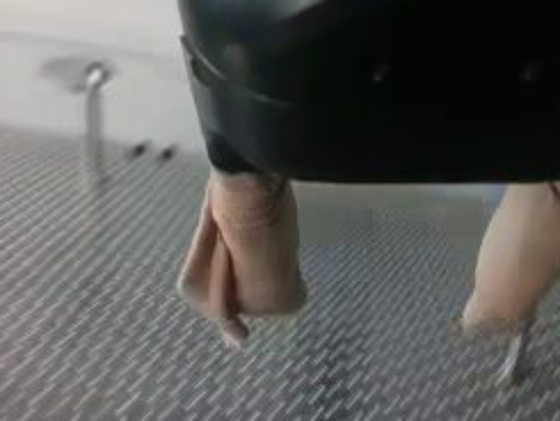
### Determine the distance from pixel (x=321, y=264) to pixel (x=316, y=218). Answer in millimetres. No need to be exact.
106

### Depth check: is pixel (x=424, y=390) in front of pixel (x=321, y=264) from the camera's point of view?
yes

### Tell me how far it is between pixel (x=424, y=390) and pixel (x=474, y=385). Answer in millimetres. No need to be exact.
32

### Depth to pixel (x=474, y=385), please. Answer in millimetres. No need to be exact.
386

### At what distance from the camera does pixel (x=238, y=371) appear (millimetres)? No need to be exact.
379

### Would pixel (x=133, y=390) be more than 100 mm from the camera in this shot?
yes

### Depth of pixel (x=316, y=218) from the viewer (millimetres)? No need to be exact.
635

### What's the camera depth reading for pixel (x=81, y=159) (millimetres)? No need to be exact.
723

